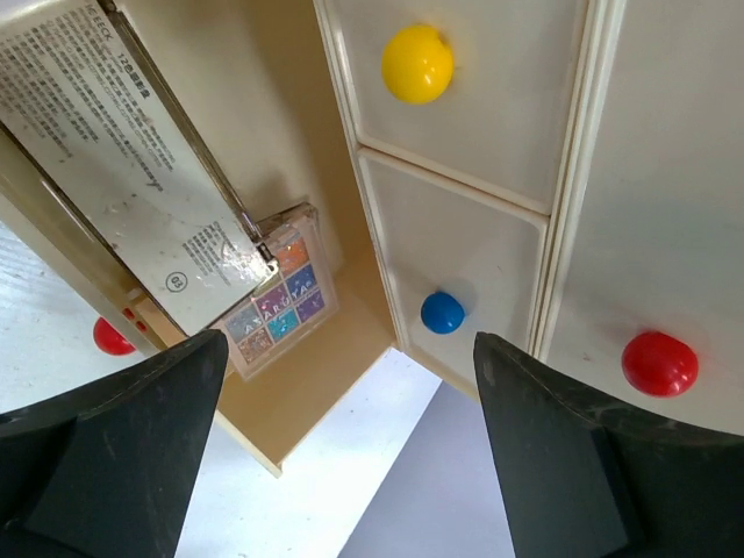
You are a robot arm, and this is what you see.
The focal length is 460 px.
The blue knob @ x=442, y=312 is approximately 2 cm in width.
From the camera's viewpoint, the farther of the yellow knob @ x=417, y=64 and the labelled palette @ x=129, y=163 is the labelled palette.
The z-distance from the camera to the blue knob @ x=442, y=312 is 20 cm.
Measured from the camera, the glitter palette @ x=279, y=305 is 25 cm away.
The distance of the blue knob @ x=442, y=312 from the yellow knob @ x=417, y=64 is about 11 cm.
